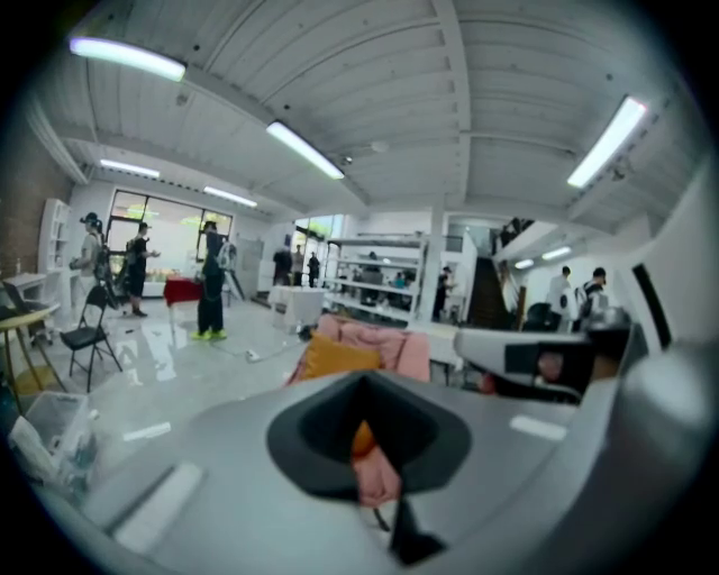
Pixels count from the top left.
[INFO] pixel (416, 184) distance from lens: 255.8 cm.
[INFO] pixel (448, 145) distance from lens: 151.8 cm.
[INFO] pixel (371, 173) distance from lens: 244.7 cm.
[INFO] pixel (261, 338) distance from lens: 231.1 cm.
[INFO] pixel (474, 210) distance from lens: 246.3 cm.
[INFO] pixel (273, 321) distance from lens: 291.2 cm.
